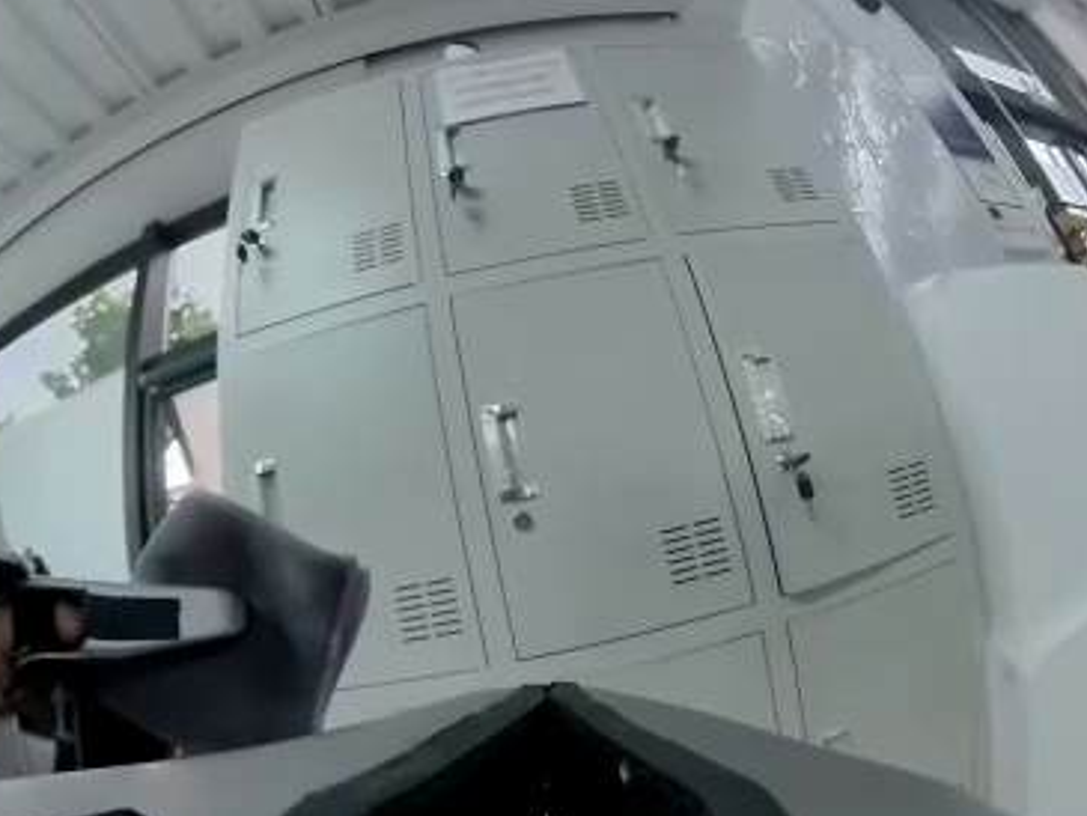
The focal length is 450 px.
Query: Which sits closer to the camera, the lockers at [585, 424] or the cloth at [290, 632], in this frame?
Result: The cloth is closer to the camera.
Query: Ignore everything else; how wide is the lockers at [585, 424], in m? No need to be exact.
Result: Approximately 0.25 m.
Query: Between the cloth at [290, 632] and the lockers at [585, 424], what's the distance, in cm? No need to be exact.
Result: Just about 36 cm.
